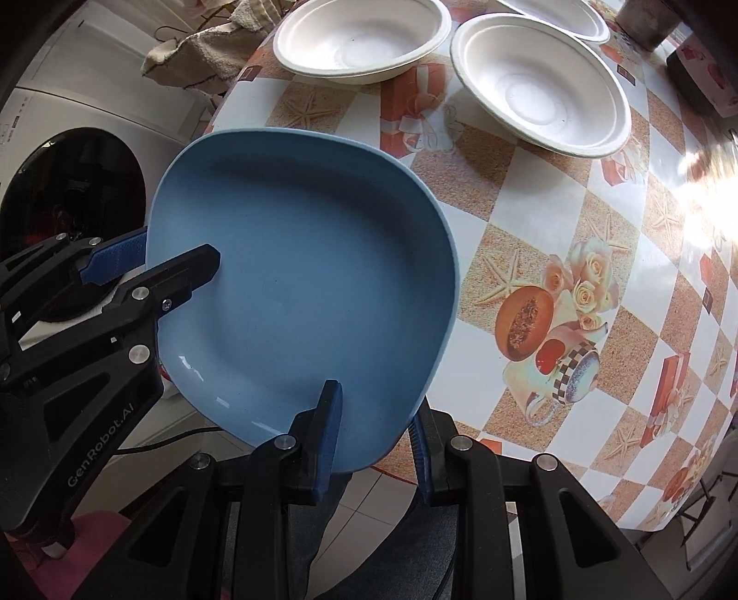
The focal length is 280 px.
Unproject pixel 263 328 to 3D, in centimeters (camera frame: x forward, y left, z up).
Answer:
(13.3, 5.3, -0.7)

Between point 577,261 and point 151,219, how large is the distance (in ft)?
0.741

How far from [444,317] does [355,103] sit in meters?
0.142

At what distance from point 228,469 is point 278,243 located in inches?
3.75

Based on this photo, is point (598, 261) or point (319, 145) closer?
point (319, 145)

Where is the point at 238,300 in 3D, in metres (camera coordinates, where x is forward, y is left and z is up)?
(0.132, 0.067, 0.007)

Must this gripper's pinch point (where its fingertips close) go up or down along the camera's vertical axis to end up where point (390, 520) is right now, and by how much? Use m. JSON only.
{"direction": "down", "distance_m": 0.708}

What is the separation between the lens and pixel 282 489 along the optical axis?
0.203 feet

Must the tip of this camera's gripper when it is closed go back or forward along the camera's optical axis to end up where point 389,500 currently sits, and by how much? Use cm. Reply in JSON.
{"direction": "forward", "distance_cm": 68.7}

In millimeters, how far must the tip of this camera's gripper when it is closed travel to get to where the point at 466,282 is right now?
73

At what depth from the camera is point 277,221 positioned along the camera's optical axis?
0.119 meters

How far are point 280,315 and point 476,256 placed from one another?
0.337 feet

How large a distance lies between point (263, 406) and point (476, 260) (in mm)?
135

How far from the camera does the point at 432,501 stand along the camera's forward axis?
0.211 ft

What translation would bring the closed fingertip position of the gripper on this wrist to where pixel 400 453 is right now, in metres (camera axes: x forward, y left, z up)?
(0.033, -0.017, -0.050)

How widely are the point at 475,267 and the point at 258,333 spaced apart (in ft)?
0.379

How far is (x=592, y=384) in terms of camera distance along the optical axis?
0.133m

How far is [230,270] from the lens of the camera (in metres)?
0.129

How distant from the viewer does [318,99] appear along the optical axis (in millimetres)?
144

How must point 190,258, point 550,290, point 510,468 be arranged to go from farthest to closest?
point 550,290
point 190,258
point 510,468

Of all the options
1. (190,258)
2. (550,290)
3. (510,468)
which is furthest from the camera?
(550,290)

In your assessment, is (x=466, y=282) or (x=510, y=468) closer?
(x=510, y=468)

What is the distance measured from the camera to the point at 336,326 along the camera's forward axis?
0.126 m

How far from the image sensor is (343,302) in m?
0.123

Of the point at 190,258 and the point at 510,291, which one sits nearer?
the point at 190,258

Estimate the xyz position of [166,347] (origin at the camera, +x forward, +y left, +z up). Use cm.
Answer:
(12.1, 10.8, -1.7)

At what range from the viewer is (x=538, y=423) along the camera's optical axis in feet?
0.473
